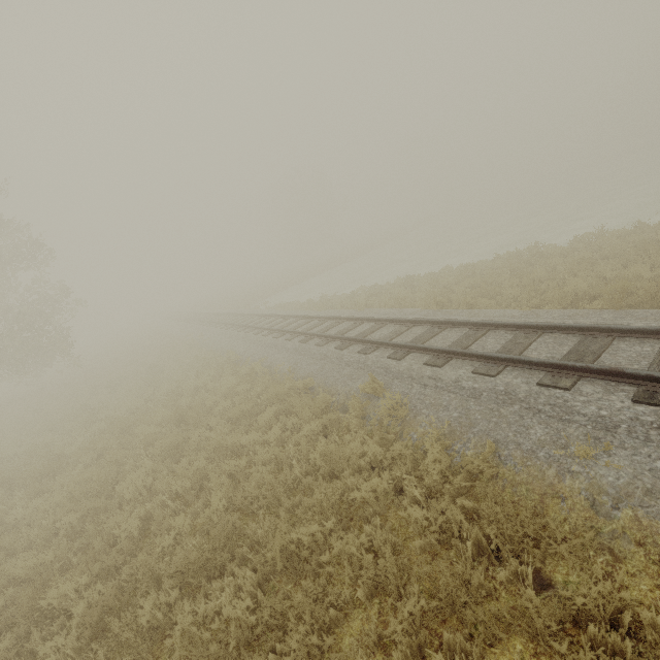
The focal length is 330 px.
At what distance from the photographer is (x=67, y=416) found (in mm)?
15023

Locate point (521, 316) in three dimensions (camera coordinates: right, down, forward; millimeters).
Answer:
(5086, -370, 8773)

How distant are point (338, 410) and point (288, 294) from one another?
87.4 feet

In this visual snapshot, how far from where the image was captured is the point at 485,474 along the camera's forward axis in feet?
14.8

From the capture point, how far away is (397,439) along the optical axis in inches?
244

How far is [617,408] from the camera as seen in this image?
180 inches

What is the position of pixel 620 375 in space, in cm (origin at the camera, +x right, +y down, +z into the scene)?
(438, 69, 498)

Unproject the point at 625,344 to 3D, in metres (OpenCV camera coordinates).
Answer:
(5.24, 0.27, 5.86)

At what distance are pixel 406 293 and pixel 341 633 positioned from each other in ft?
44.7

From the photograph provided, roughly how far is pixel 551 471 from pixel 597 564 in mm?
1003

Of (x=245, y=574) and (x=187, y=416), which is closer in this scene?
(x=245, y=574)

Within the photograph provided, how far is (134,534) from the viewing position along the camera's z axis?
232 inches

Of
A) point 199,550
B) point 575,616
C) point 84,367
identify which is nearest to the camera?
point 575,616

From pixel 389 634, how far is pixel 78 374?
27714mm

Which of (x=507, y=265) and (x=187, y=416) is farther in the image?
(x=507, y=265)

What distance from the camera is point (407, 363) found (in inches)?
314

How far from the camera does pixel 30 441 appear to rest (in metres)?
13.1

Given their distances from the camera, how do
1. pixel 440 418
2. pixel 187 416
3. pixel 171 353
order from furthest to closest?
1. pixel 171 353
2. pixel 187 416
3. pixel 440 418

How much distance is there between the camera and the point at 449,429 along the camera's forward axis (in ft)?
18.4

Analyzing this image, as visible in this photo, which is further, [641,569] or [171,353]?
[171,353]

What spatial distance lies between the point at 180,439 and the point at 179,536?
309 centimetres
